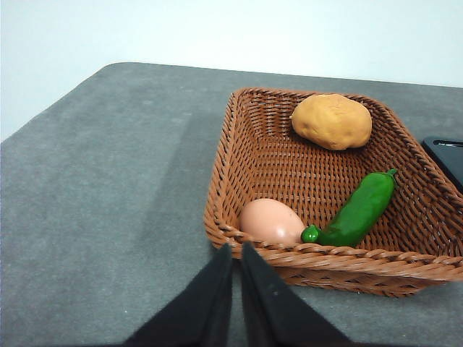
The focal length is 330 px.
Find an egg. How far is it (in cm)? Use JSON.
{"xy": [271, 221], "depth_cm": 24.1}
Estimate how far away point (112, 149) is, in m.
0.399
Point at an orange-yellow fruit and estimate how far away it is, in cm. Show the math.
Position in the image: (332, 121)
Opposite edges: (296, 107), (370, 136)
Size in the image = √((370 − 296)² + (136 − 107)²) = 79 px
Real size ≈ 9.2 cm
Depth = focal length × real size ÷ size in the image = 330 × 9.2 ÷ 79 = 38.4 cm
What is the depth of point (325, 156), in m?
0.396
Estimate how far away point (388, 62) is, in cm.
68.8
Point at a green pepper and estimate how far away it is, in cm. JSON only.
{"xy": [358, 210], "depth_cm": 27.3}
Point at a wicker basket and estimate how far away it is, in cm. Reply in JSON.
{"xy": [239, 144], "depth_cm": 32.8}
